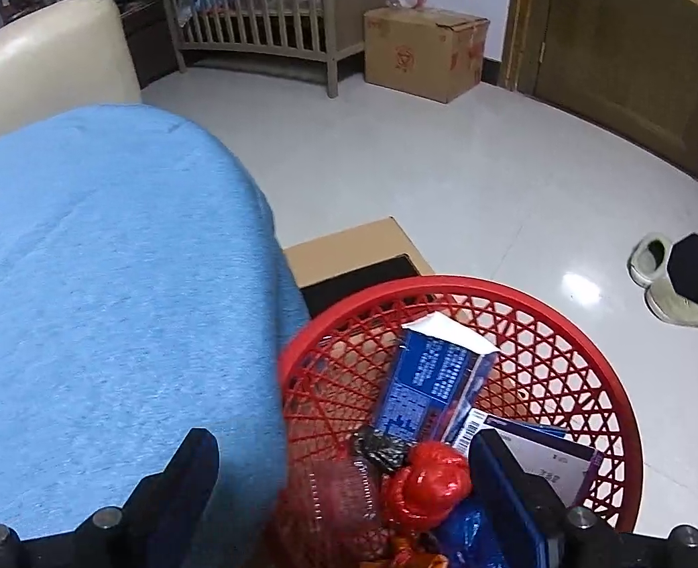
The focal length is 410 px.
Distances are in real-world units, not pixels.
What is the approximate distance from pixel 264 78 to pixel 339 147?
2.913 feet

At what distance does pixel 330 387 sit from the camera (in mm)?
290

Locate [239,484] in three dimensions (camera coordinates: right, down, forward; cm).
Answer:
(-4.6, 8.2, 15.2)

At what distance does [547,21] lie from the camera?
59.67 inches

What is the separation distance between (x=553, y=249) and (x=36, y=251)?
1.192 metres

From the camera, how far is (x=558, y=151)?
4.826 ft

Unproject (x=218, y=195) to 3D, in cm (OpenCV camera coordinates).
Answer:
(-9.2, -6.5, 27.9)

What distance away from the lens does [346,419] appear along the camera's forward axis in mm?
318

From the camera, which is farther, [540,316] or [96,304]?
[540,316]

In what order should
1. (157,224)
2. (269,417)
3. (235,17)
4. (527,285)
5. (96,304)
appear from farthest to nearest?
(235,17) > (527,285) > (157,224) > (96,304) > (269,417)

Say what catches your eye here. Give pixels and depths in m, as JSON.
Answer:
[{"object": "blue cloth", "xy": [60, 303], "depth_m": 0.220}, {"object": "basket", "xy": [603, 377], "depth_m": 0.233}, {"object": "small dark crumpled scrap", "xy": [379, 448], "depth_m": 0.289}]

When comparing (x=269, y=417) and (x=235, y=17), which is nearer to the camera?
(x=269, y=417)

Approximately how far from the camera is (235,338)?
0.199 m

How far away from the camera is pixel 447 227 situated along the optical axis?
1159 mm

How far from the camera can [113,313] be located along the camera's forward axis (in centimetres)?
21.2

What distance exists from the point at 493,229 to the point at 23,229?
3.701 ft

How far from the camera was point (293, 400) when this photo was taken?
0.249 m

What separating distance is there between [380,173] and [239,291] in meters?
1.194
